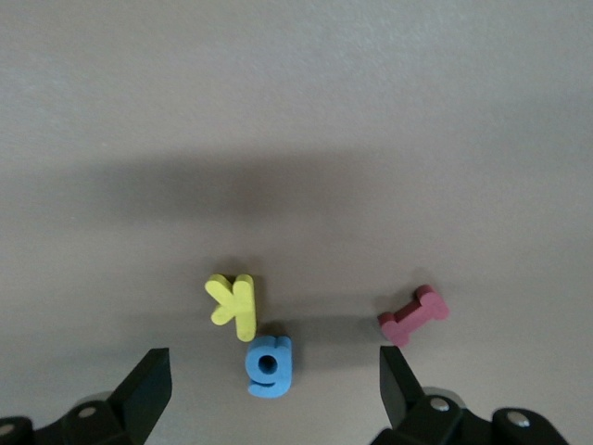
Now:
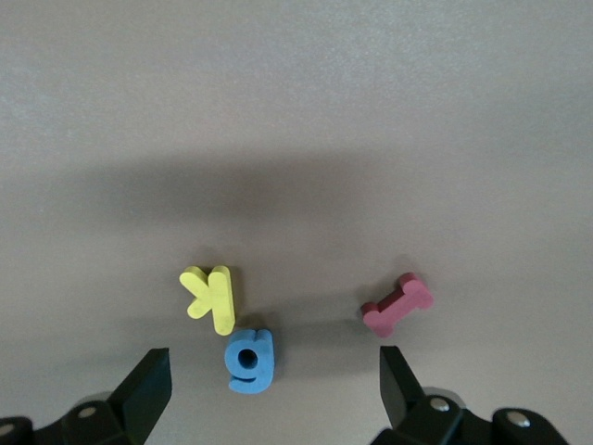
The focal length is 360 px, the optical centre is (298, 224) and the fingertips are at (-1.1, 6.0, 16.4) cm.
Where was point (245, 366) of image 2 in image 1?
[265, 371]
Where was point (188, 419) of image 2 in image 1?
[205, 421]
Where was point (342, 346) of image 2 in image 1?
[359, 354]
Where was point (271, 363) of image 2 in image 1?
[289, 369]
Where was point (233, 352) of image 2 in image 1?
[254, 358]
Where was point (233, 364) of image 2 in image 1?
[254, 369]
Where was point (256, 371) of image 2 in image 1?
[275, 376]
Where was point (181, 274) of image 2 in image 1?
[206, 282]
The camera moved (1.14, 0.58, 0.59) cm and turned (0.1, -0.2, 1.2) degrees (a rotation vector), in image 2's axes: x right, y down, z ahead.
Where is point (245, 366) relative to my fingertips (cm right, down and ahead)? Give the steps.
Same point in image 1: (265, 371)
Lens distortion: small
With the camera's turn undone = (265, 371) rotated by (-0.1, 0.2, -1.2) degrees = (269, 372)
Disparity in x = 269 - 245 = 24 px
Pixels from centre = 269 - 298 = -29 px
Depth = (focal length * move right - pixels from centre * move ahead) / disparity = (360 * 1.14 - (-29) * 0.59) / 24 = (410.4 - (-17.11)) / 24 = 427.51 / 24 = 17.8 cm
Right of the camera = (x - centre x) * depth / focal length = (245 - 298) * 17.8 / 360 = -2.6 cm
Down from the camera = (y - centre y) * depth / focal length = (366 - 224) * 17.8 / 360 = 7.0 cm
Offset = (right, down, depth) - fingertips = (-2.6, 7.0, 17.8) - (-1.1, 6.0, 16.4) = (-1.5, 1.0, 1.4) cm
Between the fingers? maybe
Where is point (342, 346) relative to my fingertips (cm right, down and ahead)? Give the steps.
Same point in image 1: (359, 354)
Lens distortion: small
With the camera's turn undone = (359, 354) rotated by (-0.1, 0.2, -1.2) degrees = (363, 353)
Disparity in x = 363 - 342 = 21 px
Pixels from centre = 363 - 298 = 65 px
Depth = (focal length * move right - pixels from centre * move ahead) / disparity = (360 * 1.14 - 65 * 0.59) / 21 = (410.4 - 38.35) / 21 = 372.05 / 21 = 17.7 cm
Right of the camera = (x - centre x) * depth / focal length = (342 - 298) * 17.7 / 360 = 2.2 cm
Down from the camera = (y - centre y) * depth / focal length = (346 - 224) * 17.7 / 360 = 6.0 cm
Offset = (right, down, depth) - fingertips = (2.2, 6.0, 17.7) - (-1.1, 6.0, 16.4) = (3.3, 0.0, 1.3) cm
Between the fingers? maybe
